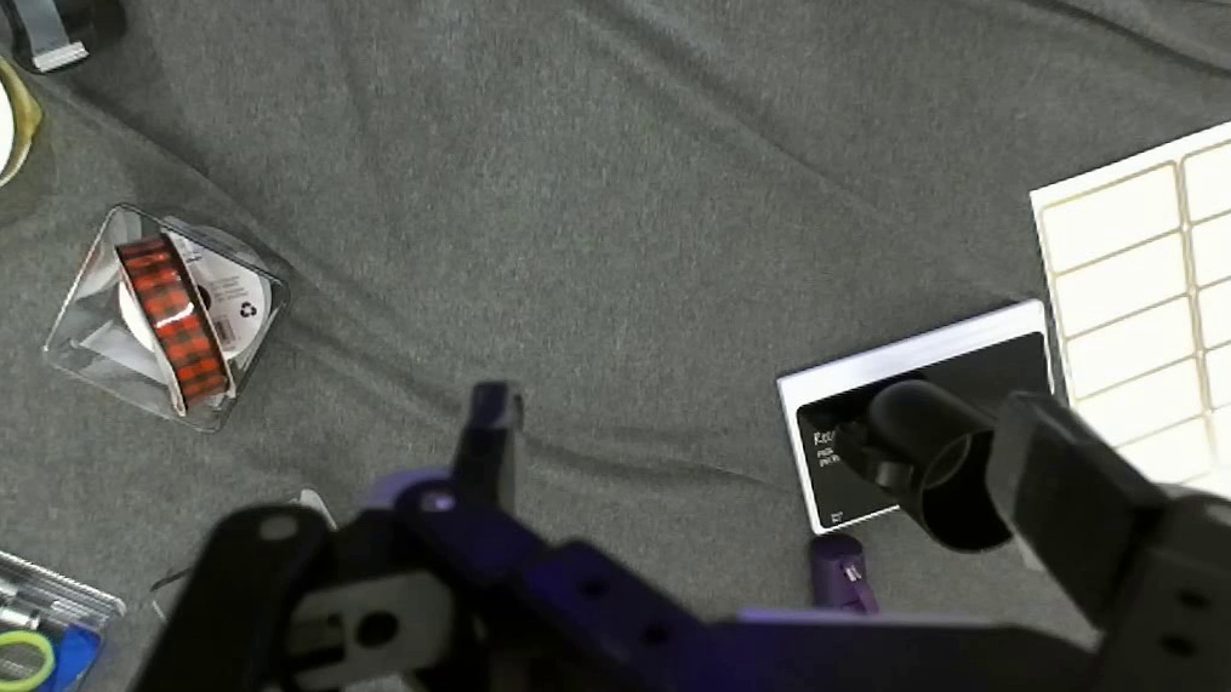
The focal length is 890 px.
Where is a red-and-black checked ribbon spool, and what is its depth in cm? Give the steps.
Pixel: (155, 272)
Opposite edges: (144, 239), (204, 396)
Size in the image = sqrt((204 - 144)^2 + (396 - 239)^2) = 168 px
Real size ≈ 8.5 cm
Distance from the camera = focal length * real size / size in the image = 890 * 8.5 / 168 = 45.0 cm
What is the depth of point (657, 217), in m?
0.58
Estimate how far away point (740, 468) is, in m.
0.63
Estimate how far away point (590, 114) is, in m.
0.55
